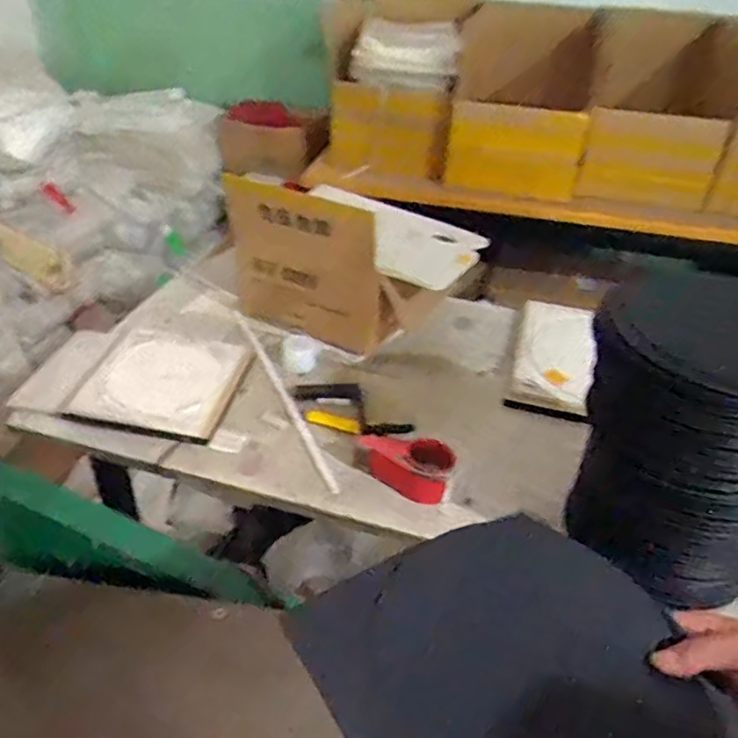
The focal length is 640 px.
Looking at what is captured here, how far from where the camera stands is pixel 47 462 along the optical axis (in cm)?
158.8

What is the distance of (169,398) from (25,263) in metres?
0.521

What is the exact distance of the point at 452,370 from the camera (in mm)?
1255

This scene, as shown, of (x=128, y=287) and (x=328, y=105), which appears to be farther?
(x=128, y=287)

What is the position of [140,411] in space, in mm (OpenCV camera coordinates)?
(-389, 72, 1079)

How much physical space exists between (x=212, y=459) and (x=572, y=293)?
72.74 inches

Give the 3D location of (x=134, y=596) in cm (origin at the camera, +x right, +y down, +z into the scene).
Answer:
(-28.1, 27.3, 76.4)

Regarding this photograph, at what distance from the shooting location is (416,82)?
1.971 metres

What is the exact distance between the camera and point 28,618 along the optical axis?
0.753 m

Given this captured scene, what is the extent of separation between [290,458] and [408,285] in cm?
38.5

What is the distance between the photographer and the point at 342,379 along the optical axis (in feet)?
3.975

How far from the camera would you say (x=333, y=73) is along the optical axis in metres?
2.127

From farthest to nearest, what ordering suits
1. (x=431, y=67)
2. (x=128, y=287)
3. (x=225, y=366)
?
1. (x=128, y=287)
2. (x=431, y=67)
3. (x=225, y=366)

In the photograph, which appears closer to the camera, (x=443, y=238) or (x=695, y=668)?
(x=695, y=668)

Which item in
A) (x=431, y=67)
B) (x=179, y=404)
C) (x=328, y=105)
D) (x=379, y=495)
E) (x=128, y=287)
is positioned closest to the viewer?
(x=379, y=495)

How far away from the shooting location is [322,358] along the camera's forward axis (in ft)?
4.063

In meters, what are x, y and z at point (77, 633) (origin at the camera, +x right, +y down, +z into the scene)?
(-0.335, 0.305, 0.732)

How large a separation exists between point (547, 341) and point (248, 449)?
627 millimetres

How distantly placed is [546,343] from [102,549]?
2.877 feet

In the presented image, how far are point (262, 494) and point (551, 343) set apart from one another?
0.646m

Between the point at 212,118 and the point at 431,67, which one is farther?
the point at 212,118

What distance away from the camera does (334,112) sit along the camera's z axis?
217.5cm

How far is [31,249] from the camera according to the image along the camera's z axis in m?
0.595
